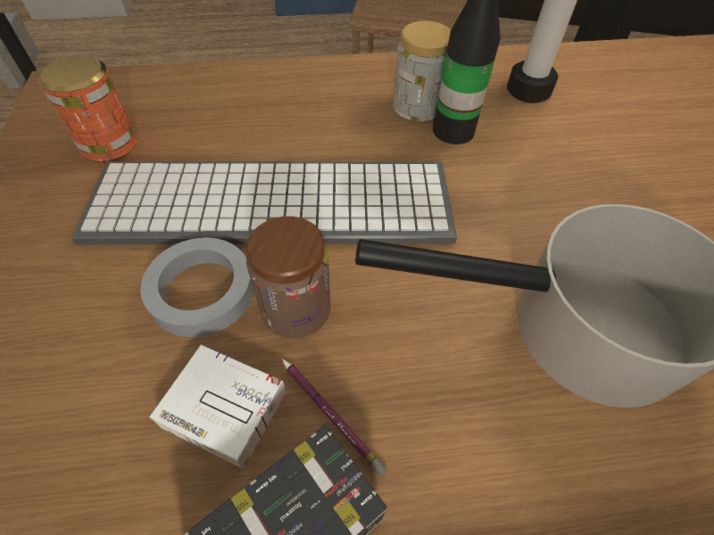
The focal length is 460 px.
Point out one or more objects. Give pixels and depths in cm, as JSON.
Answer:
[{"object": "pen", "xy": [336, 419], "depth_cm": 40.4}, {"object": "jar", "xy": [419, 69], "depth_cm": 60.1}]

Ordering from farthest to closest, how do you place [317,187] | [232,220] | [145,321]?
[317,187]
[232,220]
[145,321]

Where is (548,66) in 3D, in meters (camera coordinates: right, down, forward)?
(0.279, -0.293, 0.671)

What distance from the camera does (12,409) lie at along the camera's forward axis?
41.2 centimetres

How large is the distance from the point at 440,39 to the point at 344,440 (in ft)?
1.625

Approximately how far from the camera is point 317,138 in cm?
64.5

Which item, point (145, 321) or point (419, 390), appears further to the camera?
point (145, 321)

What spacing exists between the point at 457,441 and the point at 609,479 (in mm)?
128

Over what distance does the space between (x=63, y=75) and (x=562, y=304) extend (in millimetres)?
589

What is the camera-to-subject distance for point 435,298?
0.491 meters

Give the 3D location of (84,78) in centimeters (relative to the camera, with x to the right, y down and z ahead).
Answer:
(-31.4, -21.7, 52.9)

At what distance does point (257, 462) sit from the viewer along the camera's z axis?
39.0 centimetres

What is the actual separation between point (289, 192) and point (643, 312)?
413mm

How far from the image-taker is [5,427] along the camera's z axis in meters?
0.403

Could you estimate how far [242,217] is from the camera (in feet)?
1.747

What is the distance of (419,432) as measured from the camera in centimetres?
40.7

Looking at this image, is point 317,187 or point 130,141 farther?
point 130,141

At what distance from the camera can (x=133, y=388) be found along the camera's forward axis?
426 mm
